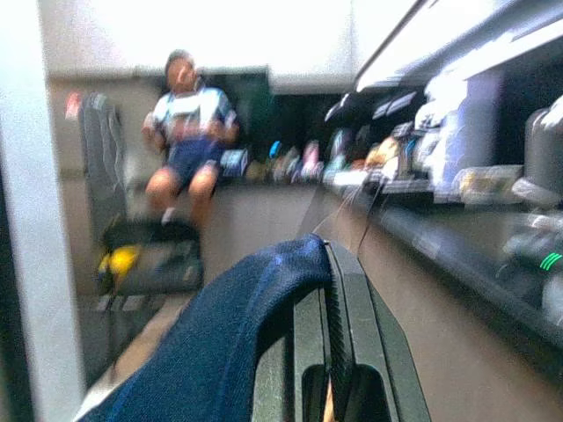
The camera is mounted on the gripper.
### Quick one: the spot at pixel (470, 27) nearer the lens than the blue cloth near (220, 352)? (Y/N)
N.

